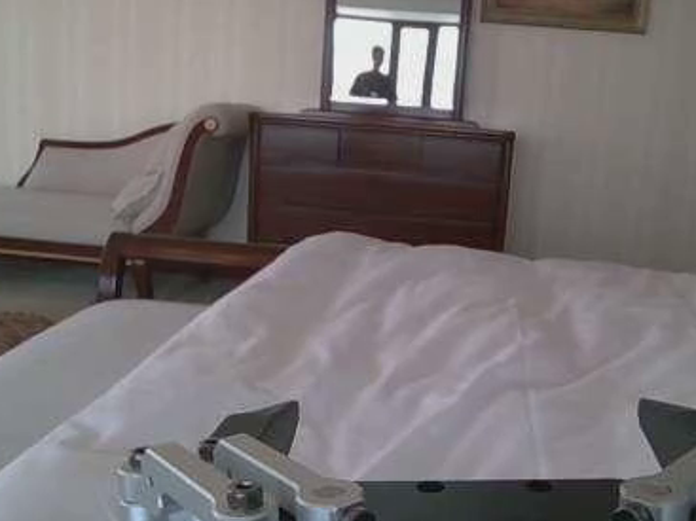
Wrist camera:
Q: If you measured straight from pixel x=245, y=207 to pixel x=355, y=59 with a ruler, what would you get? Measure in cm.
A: Approx. 88.8 cm
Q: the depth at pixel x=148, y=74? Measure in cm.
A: Approx. 380.4 cm
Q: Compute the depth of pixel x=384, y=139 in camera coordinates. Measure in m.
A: Approx. 3.230 m
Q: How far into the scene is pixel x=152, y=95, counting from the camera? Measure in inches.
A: Approx. 150.4 in
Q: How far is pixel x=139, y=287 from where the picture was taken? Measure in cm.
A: Approx. 309.4 cm
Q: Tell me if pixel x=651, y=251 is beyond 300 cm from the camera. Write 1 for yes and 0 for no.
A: 1
